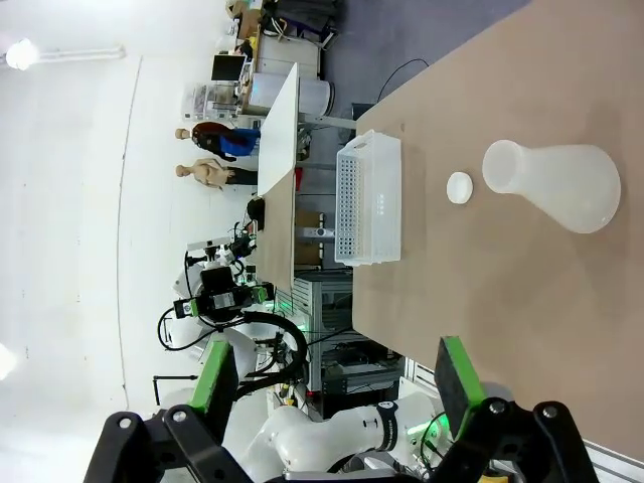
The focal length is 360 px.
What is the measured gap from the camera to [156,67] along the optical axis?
409.8cm

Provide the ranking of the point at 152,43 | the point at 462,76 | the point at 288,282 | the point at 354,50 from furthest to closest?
the point at 152,43 → the point at 354,50 → the point at 288,282 → the point at 462,76

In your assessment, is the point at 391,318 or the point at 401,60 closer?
the point at 391,318

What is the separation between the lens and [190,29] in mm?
3880

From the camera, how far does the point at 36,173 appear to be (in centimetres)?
343.4

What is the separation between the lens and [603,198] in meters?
0.293

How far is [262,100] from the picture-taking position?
3.444 m

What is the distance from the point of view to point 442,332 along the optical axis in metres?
0.619

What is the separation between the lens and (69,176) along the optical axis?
3.638m

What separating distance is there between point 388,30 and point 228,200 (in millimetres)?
2890

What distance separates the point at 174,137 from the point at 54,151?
63.14 inches

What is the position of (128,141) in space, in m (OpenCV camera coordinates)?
(-2.417, -1.329, 3.959)

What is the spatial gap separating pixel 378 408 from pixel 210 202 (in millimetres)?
4045

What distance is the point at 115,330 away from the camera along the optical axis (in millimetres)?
3835

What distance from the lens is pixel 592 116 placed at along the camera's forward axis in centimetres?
33.0

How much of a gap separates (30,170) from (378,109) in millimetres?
4558

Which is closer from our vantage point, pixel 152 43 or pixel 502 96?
pixel 502 96

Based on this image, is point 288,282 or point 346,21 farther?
point 346,21

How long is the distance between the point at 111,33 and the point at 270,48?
233.4cm

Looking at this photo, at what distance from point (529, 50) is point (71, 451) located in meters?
5.448

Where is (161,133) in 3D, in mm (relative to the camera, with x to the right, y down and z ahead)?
(-2032, -1448, 4136)

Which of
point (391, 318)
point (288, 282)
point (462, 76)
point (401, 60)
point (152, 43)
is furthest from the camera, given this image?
point (152, 43)

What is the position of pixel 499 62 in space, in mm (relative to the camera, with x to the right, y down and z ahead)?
(274, -288, 469)
